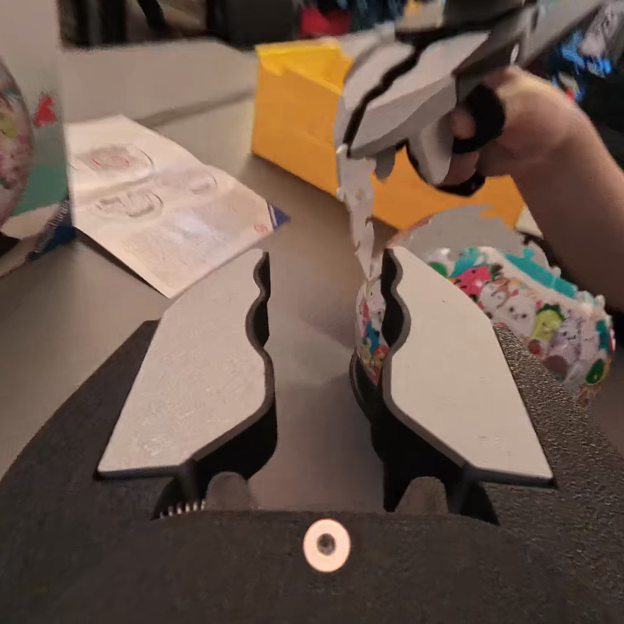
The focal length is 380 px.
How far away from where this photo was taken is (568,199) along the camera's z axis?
271 mm

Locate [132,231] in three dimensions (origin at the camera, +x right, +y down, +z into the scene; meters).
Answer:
(-0.126, -0.059, 0.274)

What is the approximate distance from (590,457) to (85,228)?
0.290 m

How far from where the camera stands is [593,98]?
4.806ft

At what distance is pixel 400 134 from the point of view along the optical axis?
16.3 centimetres

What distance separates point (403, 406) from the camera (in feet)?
0.241

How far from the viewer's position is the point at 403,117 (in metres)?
0.159

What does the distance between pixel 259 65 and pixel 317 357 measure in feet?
0.933

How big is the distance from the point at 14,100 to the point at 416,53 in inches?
7.74

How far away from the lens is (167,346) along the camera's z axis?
0.287 feet

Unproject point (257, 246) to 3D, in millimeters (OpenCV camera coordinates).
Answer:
(-44, -55, 309)

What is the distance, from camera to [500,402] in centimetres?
7.4

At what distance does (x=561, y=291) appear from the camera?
0.156m

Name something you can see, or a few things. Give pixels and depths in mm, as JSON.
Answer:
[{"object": "puzzle ball", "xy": [517, 306], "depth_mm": 154}, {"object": "bin", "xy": [300, 117], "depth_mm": 360}]

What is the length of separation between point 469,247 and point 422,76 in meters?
0.081
